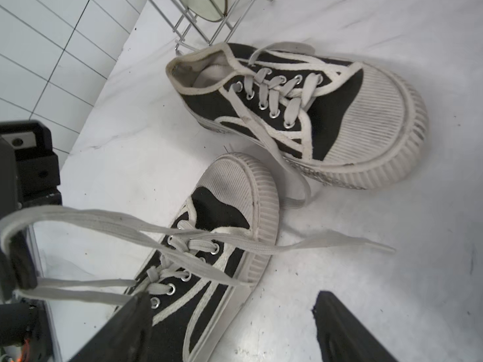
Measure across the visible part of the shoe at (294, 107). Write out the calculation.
Actual span: about 23.2 cm
Endpoints: (166, 68), (422, 146)
Apparent span = sqrt((422 - 166)^2 + (146 - 68)^2) = 268 px
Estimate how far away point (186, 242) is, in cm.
19.5
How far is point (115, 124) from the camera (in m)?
0.472
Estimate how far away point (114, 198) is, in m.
0.382
